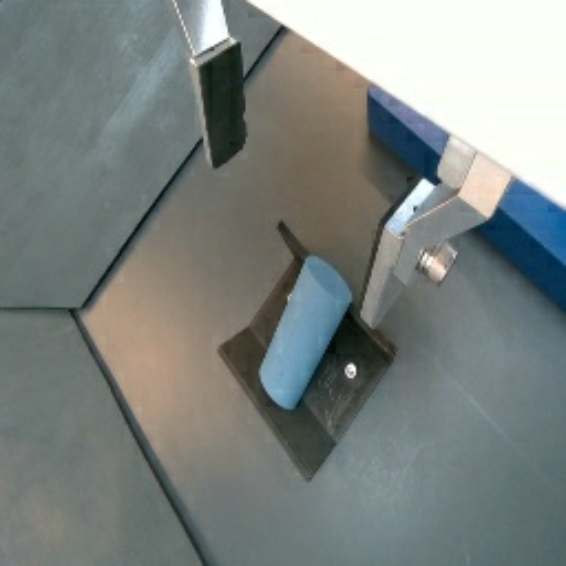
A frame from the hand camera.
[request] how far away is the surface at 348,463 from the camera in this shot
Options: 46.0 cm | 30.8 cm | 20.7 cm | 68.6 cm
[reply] 30.8 cm
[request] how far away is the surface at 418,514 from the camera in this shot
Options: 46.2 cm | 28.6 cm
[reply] 28.6 cm
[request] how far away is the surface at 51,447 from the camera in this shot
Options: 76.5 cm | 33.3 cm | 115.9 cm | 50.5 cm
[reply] 33.3 cm
